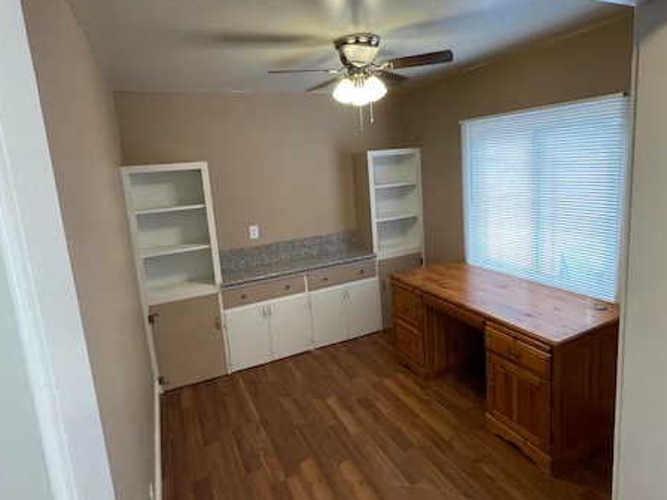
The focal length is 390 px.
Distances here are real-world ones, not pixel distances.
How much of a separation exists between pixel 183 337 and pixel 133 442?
1.65 metres

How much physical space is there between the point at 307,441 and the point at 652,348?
2173 millimetres

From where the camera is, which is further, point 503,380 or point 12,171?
point 503,380

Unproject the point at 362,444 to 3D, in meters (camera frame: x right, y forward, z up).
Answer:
(0.19, 2.60, -1.23)

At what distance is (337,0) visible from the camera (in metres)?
1.62

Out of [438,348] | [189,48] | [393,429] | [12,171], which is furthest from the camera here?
[438,348]

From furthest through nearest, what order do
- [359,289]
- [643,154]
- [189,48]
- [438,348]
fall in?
[359,289] → [438,348] → [189,48] → [643,154]

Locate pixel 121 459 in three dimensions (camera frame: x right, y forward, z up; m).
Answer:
(-0.70, 1.36, -0.68)

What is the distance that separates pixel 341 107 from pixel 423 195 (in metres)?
1.24

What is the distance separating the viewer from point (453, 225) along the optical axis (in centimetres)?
370

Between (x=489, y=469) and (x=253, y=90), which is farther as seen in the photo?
(x=253, y=90)

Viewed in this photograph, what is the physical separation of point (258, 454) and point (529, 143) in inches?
112

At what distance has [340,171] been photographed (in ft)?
13.2

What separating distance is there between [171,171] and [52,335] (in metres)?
3.20

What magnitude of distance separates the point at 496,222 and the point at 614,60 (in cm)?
142

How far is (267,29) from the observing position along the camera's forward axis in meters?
1.90

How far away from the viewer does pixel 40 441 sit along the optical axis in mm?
431

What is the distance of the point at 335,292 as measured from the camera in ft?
12.4

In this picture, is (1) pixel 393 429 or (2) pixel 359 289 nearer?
(1) pixel 393 429

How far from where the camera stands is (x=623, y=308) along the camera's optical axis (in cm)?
106

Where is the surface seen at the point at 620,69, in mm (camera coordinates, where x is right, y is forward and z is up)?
(1662, 2153, 1055)

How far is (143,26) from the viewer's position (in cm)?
178

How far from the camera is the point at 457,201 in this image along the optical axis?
11.8 ft
